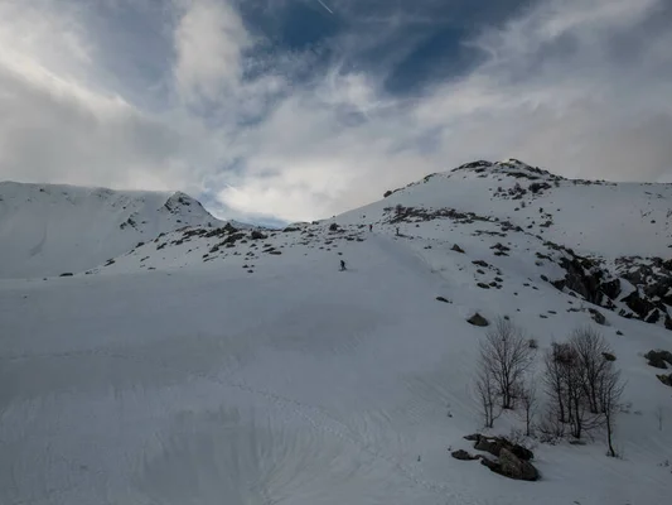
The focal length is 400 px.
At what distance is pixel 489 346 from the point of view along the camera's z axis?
26175 mm

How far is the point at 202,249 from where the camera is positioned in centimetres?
5320

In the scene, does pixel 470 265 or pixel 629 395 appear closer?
pixel 629 395

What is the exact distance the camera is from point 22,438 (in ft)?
44.9

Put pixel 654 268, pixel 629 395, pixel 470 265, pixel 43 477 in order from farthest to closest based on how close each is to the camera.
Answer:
pixel 654 268 → pixel 470 265 → pixel 629 395 → pixel 43 477

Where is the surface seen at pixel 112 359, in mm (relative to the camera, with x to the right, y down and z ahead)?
(-10818, 5159, 19392)

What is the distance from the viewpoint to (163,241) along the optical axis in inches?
2591

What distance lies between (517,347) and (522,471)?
31.2 feet

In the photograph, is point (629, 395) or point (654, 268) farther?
point (654, 268)

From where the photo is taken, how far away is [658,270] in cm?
5418

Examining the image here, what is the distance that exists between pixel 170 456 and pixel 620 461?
18.0 m

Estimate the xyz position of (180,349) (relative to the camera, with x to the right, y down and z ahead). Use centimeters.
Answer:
(-855, 531, 2202)

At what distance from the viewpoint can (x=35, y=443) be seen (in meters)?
13.6

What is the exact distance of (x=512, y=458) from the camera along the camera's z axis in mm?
14754

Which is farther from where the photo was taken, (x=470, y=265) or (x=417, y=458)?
(x=470, y=265)

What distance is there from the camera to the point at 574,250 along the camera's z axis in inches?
2516

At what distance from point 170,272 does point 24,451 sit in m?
21.6

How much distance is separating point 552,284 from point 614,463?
3087 cm

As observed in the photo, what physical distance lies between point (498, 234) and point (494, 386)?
37.5 m

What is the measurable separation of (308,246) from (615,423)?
108ft

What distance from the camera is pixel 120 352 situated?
20.1 m

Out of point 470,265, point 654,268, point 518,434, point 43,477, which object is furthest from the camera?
point 654,268

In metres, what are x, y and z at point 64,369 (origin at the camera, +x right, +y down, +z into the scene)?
(-11.97, 5.15, 17.68)
